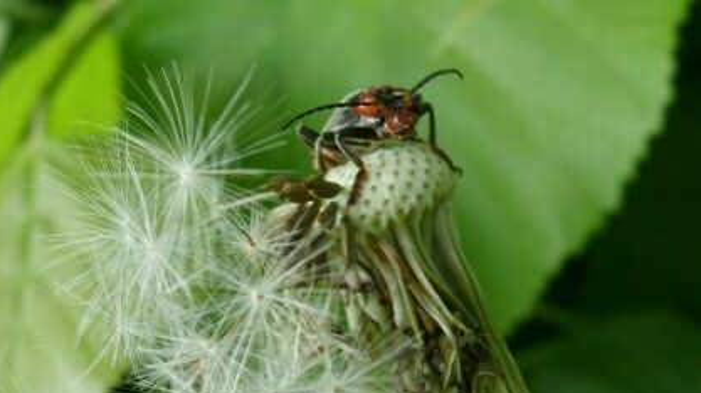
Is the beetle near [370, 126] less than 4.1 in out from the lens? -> No
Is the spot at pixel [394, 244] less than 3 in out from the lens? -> No
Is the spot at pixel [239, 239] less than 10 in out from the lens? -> Yes
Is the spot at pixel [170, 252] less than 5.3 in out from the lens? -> No
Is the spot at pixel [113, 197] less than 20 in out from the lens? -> Yes
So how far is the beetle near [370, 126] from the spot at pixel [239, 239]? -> 1.7 cm
